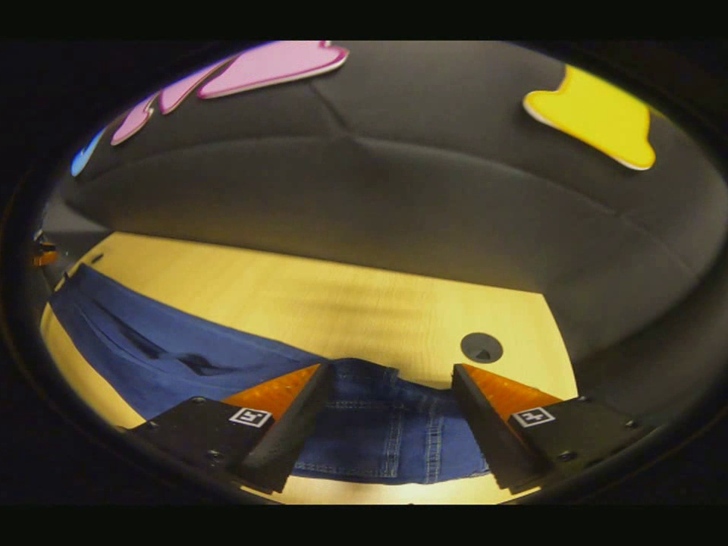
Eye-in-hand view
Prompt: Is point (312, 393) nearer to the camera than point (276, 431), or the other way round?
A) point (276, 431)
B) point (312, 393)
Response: A) point (276, 431)

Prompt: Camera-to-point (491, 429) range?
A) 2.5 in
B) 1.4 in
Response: A) 2.5 in

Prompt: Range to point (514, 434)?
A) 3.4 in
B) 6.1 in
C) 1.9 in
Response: C) 1.9 in

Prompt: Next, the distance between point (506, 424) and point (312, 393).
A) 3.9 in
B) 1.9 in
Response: A) 3.9 in

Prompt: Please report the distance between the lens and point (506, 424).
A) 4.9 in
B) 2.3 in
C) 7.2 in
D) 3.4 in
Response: B) 2.3 in

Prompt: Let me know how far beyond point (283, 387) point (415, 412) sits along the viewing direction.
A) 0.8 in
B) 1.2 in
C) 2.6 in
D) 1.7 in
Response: C) 2.6 in

